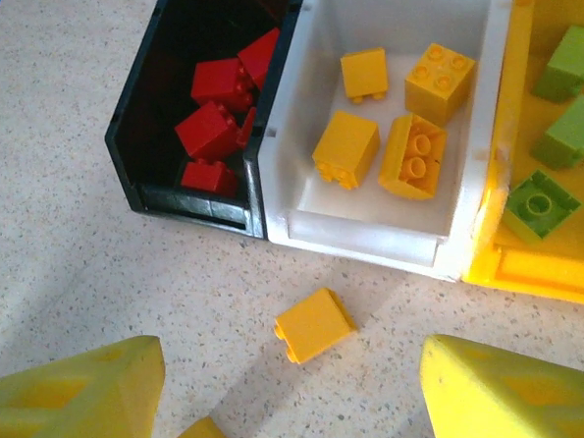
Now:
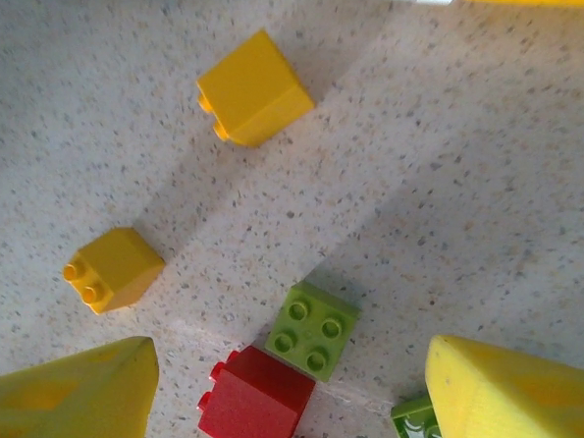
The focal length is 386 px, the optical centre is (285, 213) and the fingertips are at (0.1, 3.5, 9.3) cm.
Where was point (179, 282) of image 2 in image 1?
out of view
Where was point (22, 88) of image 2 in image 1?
[124, 290]
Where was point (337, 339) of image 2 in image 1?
out of view
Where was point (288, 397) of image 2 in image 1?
out of view
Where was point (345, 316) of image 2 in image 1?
out of view
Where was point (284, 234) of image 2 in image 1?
[336, 433]
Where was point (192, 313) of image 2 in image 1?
out of view
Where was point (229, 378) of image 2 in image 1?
out of view
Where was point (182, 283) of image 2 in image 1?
out of view
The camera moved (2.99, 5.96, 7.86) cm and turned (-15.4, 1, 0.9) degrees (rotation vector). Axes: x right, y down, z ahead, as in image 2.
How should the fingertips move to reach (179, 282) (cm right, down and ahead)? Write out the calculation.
In image 1: out of view, so can't triangulate
Estimated depth ≈ 20.9 cm
Right of the camera = (x - centre x) × depth / focal length = (179 - 285) × 20.9 / 386 = -5.7 cm
Down from the camera = (y - centre y) × depth / focal length = (282 - 213) × 20.9 / 386 = 3.7 cm
From the fingertips = (right, down, depth) - fingertips = (-5.7, 3.7, 20.9) - (0.1, 3.5, 9.3) = (-5.8, 0.2, 11.6) cm
If I closed now, would that point be between the fingertips? no
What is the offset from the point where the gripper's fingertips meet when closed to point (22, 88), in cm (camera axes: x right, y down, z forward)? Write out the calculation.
In image 1: (124, 290)
Lens distortion: small
Corrected for the turn = (124, 290) rotated by (15.4, -1, -0.9) degrees = (119, 188)
Disparity in y = 188 - 88 = 100 px
Pixels from centre = 188 - 213 = -25 px
Depth = (focal length × move down - pixels from centre × move ahead) / disparity = (386 × 5.96 - (-25) × 7.86) / 100 = (2300.56 - (-196.5)) / 100 = 2497.06 / 100 = 25.0 cm
Right of the camera ≈ -17.3 cm
Down from the camera ≈ -8.2 cm
From the fingertips = (right, down, depth) - fingertips = (-17.3, -8.2, 25.0) - (0.1, 3.5, 9.3) = (-17.4, -11.7, 15.7) cm
If I closed now, would that point be between the fingertips? no
